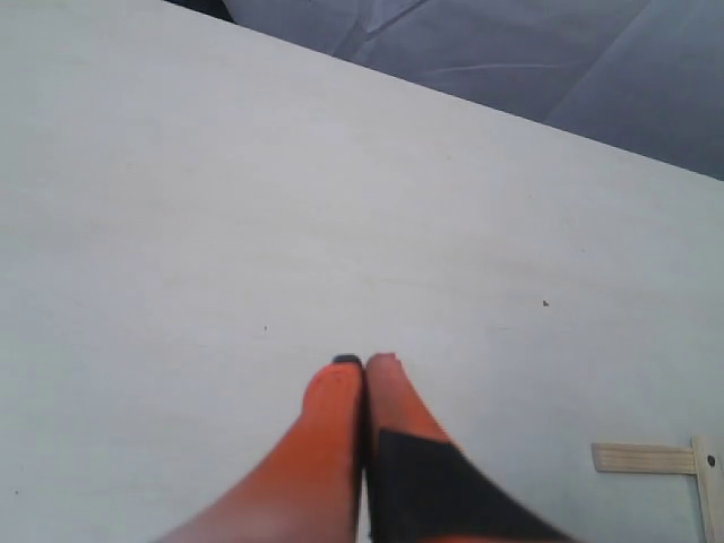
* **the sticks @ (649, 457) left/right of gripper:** Right
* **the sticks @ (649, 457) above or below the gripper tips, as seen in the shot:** Below
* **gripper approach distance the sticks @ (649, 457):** 22.2 cm
